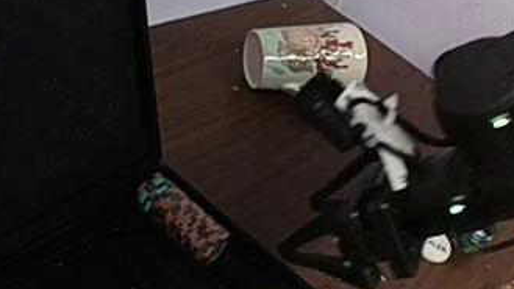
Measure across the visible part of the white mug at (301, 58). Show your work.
Actual size ≈ 15.4 cm
Edges: (244, 63), (366, 54)
Size in pixels = √((366 − 244)² + (63 − 54)²) = 122 px
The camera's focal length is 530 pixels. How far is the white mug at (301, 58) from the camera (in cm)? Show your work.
Distance from the camera = focal length × actual size / size in pixels = 530 × 15.4 / 122 = 66.9 cm
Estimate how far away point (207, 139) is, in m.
0.578
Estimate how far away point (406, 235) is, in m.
0.308
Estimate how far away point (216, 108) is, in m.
0.623
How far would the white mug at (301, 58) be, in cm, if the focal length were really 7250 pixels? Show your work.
Distance from the camera = focal length × actual size / size in pixels = 7250 × 15.4 / 122 = 915.2 cm
